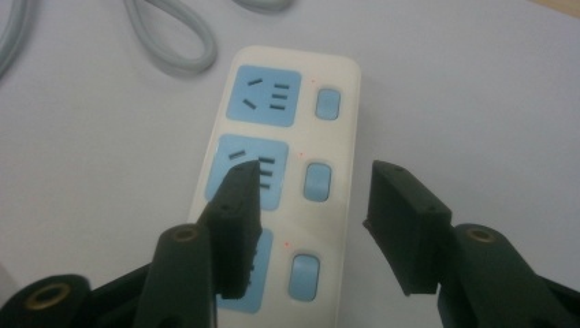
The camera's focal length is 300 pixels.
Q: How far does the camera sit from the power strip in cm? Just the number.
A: 14.7
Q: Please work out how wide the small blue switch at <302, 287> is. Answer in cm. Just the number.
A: 1.1
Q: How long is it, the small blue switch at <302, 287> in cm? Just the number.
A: 1.7
